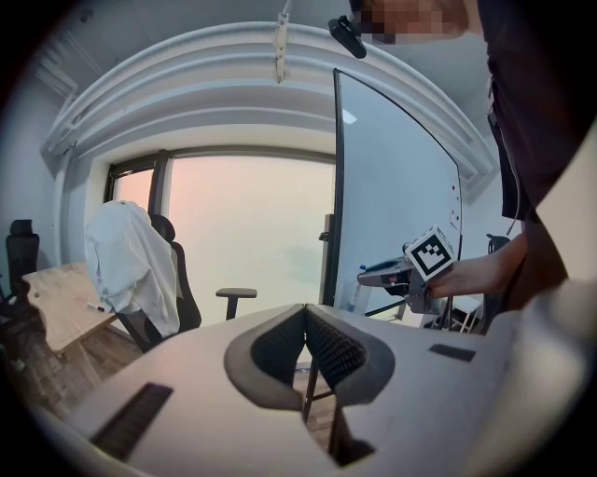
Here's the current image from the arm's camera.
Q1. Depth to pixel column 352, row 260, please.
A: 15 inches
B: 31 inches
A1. A

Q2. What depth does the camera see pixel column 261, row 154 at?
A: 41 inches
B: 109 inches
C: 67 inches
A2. A

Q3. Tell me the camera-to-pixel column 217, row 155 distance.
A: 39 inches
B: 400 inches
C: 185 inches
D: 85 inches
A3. A

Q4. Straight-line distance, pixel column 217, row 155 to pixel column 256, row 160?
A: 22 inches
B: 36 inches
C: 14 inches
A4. C

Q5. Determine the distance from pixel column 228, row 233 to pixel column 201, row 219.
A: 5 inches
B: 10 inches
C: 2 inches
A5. B

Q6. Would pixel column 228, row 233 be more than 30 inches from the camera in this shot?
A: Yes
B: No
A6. A

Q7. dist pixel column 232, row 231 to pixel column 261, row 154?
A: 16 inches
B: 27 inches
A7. B

